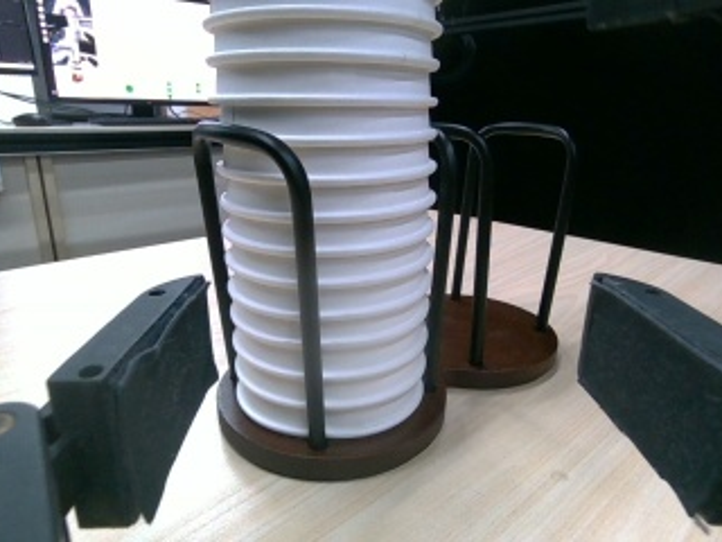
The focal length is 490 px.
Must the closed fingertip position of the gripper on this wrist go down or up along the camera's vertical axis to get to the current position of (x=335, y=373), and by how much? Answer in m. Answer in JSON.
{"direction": "down", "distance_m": 0.031}

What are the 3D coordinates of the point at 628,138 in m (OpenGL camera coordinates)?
(0.610, 0.302, -1.126)

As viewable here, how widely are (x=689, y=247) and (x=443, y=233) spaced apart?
1.090 metres

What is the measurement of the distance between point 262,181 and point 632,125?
118.9cm

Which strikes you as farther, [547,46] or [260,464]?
[547,46]

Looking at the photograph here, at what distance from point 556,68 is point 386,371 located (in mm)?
1285

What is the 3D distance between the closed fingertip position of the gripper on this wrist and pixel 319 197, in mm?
64

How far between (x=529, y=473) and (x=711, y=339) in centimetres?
14.3

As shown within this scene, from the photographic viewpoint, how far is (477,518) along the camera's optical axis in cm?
17.5

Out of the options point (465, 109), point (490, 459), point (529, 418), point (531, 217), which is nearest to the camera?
point (490, 459)

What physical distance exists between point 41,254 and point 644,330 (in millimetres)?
1540

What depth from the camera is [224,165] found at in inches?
7.14

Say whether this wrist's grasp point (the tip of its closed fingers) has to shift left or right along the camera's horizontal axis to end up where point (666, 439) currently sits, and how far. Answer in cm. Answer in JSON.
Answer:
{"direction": "right", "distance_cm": 4.1}

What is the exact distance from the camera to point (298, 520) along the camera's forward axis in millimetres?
172

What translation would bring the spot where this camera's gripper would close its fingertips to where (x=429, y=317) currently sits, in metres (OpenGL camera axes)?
(0.024, -0.013, -0.108)

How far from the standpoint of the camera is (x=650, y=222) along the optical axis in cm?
111.9

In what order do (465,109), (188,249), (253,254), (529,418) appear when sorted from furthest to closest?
(465,109), (188,249), (529,418), (253,254)

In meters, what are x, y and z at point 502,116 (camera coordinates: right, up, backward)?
(0.403, 0.442, -1.408)

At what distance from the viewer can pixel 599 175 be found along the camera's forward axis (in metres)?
1.198

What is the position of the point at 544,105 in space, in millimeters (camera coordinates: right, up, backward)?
(481, 435, -1291)

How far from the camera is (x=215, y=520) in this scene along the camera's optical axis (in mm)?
171

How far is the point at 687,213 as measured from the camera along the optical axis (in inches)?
41.58

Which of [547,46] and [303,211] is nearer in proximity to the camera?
[303,211]

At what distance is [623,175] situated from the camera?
1.148 meters

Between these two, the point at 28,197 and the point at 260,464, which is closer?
the point at 260,464

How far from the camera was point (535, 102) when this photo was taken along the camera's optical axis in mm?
1310

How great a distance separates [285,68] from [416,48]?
0.046 m
